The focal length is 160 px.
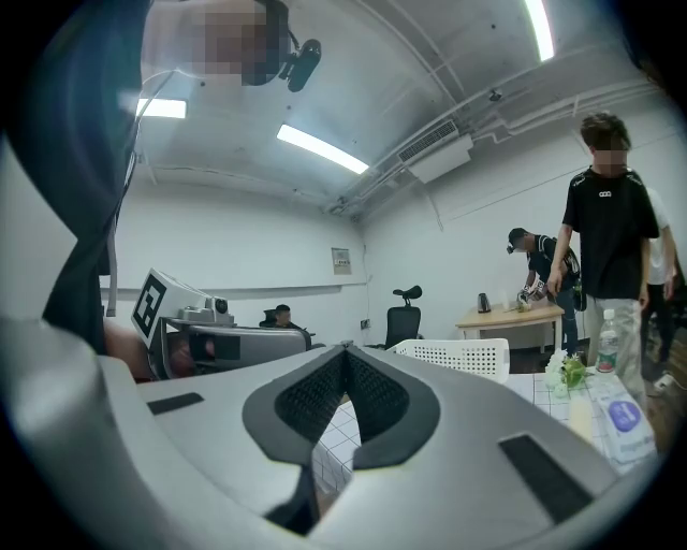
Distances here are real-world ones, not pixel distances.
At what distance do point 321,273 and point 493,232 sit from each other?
2914 millimetres

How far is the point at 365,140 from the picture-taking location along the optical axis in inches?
81.96

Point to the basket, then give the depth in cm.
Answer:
(456, 356), 43.5 cm

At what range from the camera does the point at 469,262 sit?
82.52 inches

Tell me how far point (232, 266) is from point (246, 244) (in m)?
0.419

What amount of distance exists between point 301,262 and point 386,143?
2.482 metres

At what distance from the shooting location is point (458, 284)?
221.8 cm

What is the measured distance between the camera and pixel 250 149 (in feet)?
5.881

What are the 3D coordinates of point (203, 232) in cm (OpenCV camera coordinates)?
(-211.6, -54.6, 188.3)

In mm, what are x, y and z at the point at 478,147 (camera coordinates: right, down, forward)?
(2100, -1962, 1790)

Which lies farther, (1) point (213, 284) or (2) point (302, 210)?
(2) point (302, 210)

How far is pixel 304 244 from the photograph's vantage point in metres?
2.952

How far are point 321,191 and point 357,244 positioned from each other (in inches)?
59.07

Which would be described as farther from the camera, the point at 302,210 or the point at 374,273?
the point at 374,273

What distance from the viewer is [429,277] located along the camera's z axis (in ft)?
8.560

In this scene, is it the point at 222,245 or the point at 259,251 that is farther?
the point at 259,251

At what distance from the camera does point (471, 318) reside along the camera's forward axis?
4.756 feet

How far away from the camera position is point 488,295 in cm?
186.6
